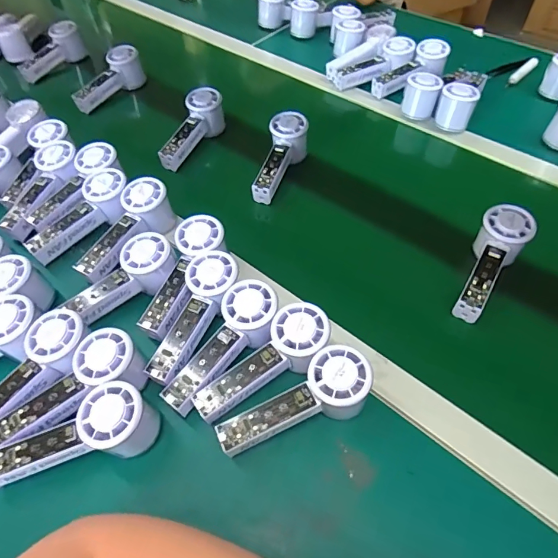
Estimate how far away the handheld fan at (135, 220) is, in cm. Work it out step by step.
Opposite edges: (73, 267), (168, 199)
Actual size ≈ 14.8 cm
Size in the image = sqrt((168 - 73)^2 + (267 - 199)^2) = 117 px
Focal length ≈ 420 px
Distance = focal length * actual size / size in the image = 420 * 14.8 / 117 = 53.1 cm
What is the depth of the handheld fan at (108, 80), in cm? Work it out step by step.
Opposite edges: (71, 97), (140, 61)
Actual size ≈ 14.4 cm
Size in the image = sqrt((140 - 71)^2 + (97 - 61)^2) = 78 px
Distance = focal length * actual size / size in the image = 420 * 14.4 / 78 = 77.5 cm
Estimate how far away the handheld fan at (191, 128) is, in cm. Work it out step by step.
Opposite edges: (214, 88), (172, 171)
Actual size ≈ 15.2 cm
Size in the image = sqrt((214 - 172)^2 + (171 - 88)^2) = 93 px
Distance = focal length * actual size / size in the image = 420 * 15.2 / 93 = 68.6 cm
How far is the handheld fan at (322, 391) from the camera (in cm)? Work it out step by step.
Opposite edges: (229, 457), (365, 358)
Actual size ≈ 16.0 cm
Size in the image = sqrt((365 - 229)^2 + (457 - 358)^2) = 168 px
Distance = focal length * actual size / size in the image = 420 * 16.0 / 168 = 40.0 cm
